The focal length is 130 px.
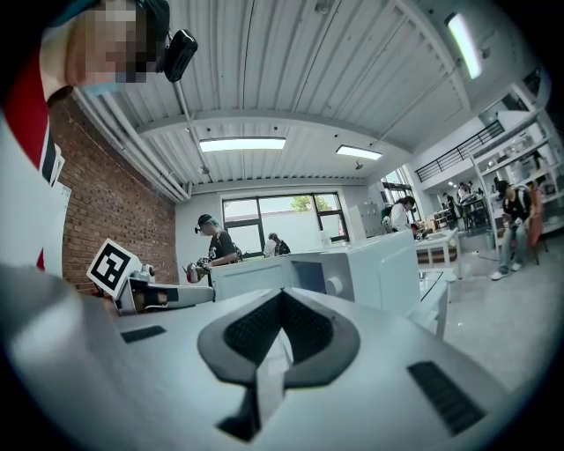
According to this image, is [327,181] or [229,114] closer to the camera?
[229,114]

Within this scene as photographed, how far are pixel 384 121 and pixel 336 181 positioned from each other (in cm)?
181.4

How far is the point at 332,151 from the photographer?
7.251 feet

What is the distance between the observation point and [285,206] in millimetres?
3087

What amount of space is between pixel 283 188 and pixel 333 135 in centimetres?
152.2

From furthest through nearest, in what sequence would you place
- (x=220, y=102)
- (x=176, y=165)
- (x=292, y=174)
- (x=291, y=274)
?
(x=292, y=174) → (x=176, y=165) → (x=220, y=102) → (x=291, y=274)

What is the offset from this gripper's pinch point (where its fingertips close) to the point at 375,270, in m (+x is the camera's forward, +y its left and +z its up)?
(0.095, -0.176, -0.039)

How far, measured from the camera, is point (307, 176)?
3.006 metres

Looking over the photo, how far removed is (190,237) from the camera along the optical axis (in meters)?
2.289

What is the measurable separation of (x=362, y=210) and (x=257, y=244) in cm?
246.2

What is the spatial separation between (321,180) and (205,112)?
2687 mm

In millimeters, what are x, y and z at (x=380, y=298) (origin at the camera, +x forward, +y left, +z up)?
(190, -180, -144)

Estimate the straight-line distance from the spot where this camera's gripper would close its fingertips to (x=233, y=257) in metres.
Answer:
1.189

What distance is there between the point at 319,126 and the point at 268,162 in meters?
1.130

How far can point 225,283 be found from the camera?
1.376 feet

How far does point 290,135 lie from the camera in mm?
1751

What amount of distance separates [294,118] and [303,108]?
0.201 m

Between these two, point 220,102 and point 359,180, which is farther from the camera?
point 359,180

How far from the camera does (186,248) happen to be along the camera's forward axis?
2.211 m

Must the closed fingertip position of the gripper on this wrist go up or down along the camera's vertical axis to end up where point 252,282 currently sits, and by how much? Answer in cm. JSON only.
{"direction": "down", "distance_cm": 18.0}

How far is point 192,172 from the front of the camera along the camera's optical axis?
2.048 meters

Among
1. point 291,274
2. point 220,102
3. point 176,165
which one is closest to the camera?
point 291,274

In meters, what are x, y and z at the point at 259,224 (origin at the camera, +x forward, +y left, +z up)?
(2.867, 0.503, -0.088)

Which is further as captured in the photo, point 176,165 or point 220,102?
point 176,165

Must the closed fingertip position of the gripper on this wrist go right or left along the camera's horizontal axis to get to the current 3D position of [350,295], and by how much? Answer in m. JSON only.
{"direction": "right", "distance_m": 0.119}

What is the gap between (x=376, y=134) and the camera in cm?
174.1

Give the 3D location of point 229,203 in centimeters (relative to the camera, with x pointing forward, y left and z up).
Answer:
(284.3, 118.7, 36.5)
